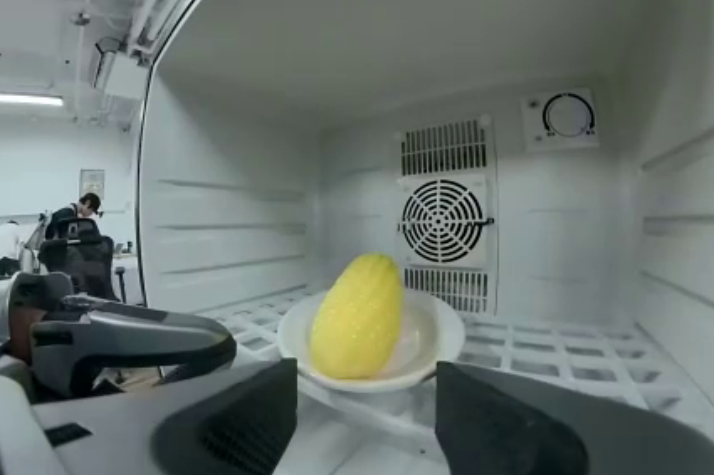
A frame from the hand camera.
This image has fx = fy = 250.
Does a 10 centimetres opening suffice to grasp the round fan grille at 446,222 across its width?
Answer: Yes.
